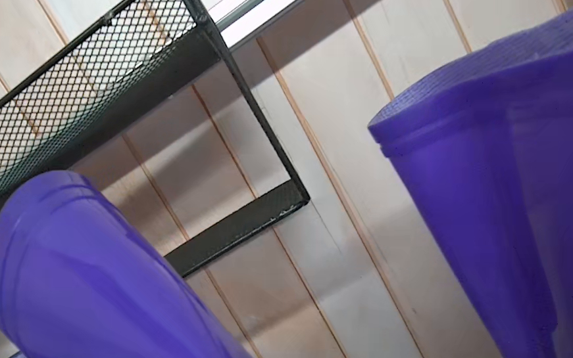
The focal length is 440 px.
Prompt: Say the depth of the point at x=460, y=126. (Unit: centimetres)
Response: The depth is 18.6 centimetres.

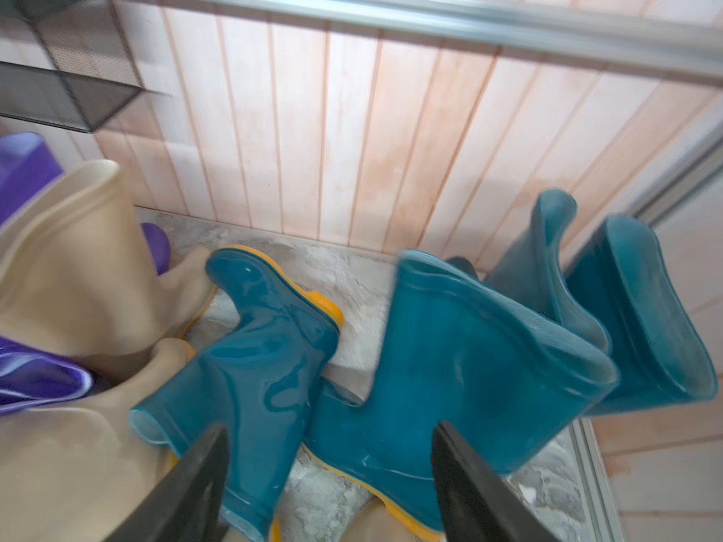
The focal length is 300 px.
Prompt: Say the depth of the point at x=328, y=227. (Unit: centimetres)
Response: The depth is 59.9 centimetres.

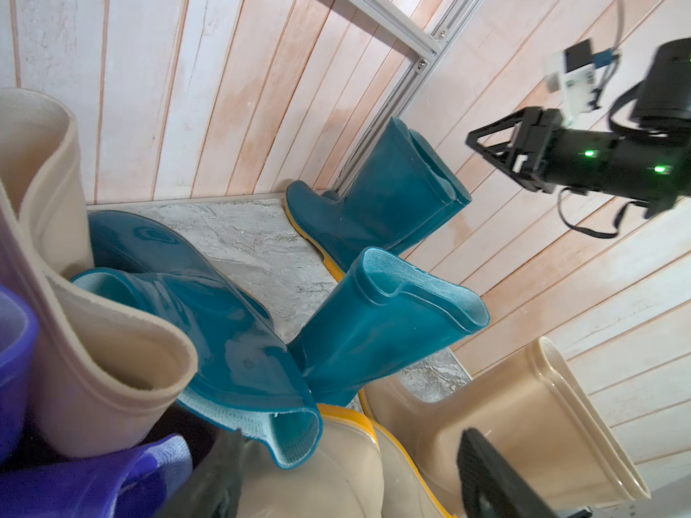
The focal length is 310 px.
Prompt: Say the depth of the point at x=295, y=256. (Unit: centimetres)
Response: The depth is 58.4 centimetres.

